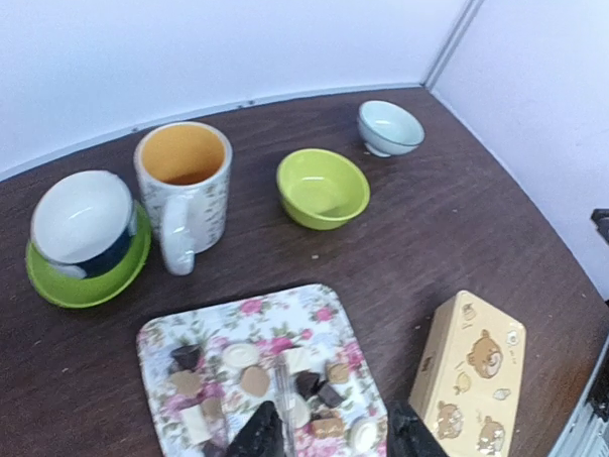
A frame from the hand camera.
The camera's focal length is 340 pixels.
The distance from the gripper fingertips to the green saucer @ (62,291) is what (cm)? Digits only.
33.0
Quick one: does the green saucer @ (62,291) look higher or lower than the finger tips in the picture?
higher
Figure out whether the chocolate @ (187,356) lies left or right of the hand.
left
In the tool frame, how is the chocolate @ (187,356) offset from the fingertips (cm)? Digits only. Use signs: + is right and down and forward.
[-13.4, 12.4, 14.6]
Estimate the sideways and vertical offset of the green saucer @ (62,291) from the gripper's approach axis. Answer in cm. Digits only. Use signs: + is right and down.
[-27.9, 7.2]
